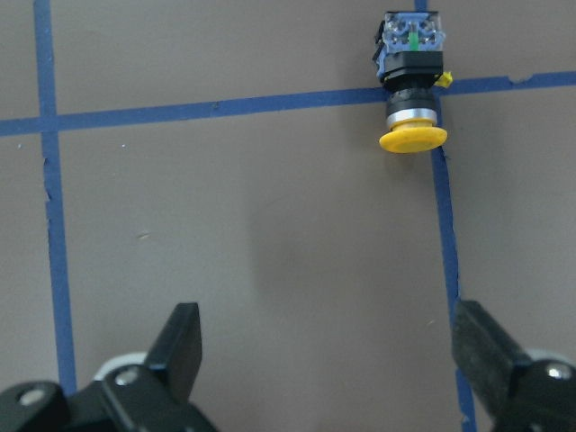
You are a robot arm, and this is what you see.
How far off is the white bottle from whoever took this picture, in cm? white bottle not visible
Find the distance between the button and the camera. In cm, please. 24.2
